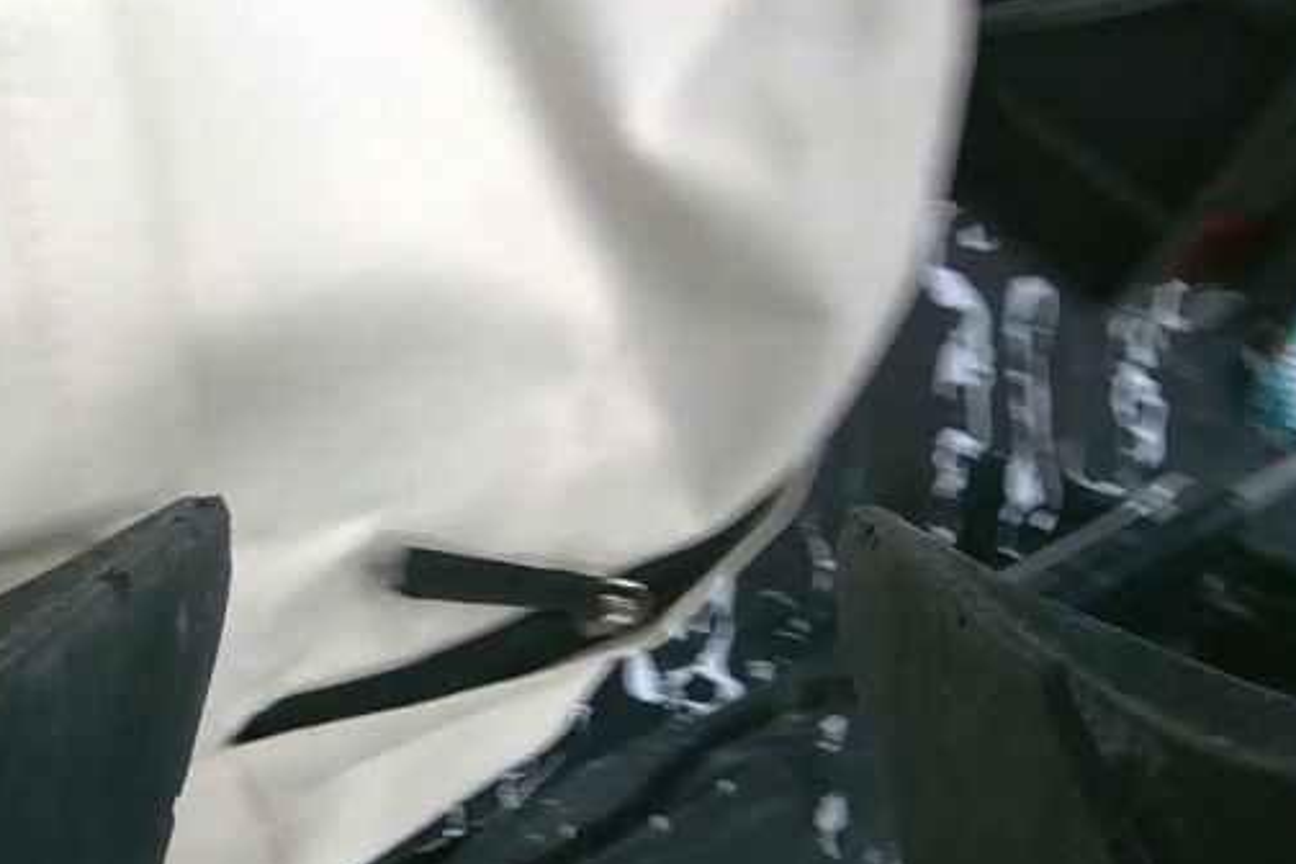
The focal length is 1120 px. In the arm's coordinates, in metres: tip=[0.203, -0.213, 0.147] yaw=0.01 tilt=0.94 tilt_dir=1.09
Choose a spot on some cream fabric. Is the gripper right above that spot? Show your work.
Cream fabric: pixel (297, 140)
Spot straight below the gripper: (307, 456)
Gap right in the image ~ -0.006 m
Gap up in the image ~ 0.058 m
Image right, in the arm's axes = (cos(yaw), sin(yaw)) = (cos(0.01), sin(0.01)) = (1.000, 0.010)
Image up, in the arm's axes = (-sin(yaw), cos(yaw)) = (-0.010, 1.000)
Move = gap right * image right + gap up * image up = -0.006 * (1.000, 0.010) + 0.058 * (-0.010, 1.000) = (-0.007, 0.058) m
Goal = tip + move = (0.203, -0.213) + (-0.007, 0.058) = (0.196, -0.155) m
Distance to move = sqrt((-0.007)**2 + 0.058**2) = 0.058 m
Lined up (within 0.02 m)? 0.058 >= 0.02, so no
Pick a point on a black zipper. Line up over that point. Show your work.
Black zipper: pixel (585, 605)
Spot straight below the gripper: (307, 456)
Gap right in the image ~ 0.066 m
Gap up in the image ~ -0.040 m
Image right, in the arm's axes = (cos(yaw), sin(yaw)) = (cos(0.01), sin(0.01)) = (1.000, 0.010)
Image up, in the arm's axes = (-sin(yaw), cos(yaw)) = (-0.010, 1.000)
Move = gap right * image right + gap up * image up = 0.066 * (1.000, 0.010) + (-0.040) * (-0.010, 1.000) = (0.066, -0.039) m
Goal = tip + move = (0.203, -0.213) + (0.066, -0.039) = (0.269, -0.252) m
Distance to move = sqrt(0.066**2 + (-0.039)**2) = 0.077 m
Lined up to begin with (within 0.02 m)? 0.077 >= 0.02, so no
